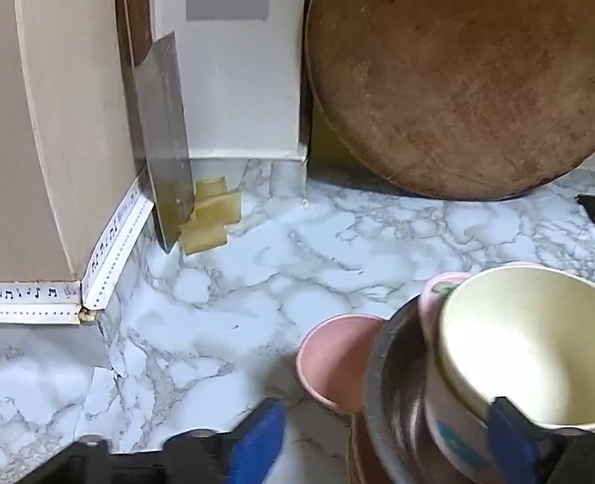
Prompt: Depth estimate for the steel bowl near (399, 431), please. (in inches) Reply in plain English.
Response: I'd say 9.5 in.

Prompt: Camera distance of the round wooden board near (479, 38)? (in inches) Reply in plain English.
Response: Its depth is about 17.8 in.

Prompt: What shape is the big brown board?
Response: Round

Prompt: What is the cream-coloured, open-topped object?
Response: A bowl

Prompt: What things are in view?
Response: Bowls, a round brown board, a flat metal sheet or blade, tape pieces, a marbled counter

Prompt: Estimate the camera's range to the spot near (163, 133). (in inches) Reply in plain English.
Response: 18.0 in from the camera.

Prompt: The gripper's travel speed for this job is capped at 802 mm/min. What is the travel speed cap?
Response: The travel speed is capped at 802 mm/min.

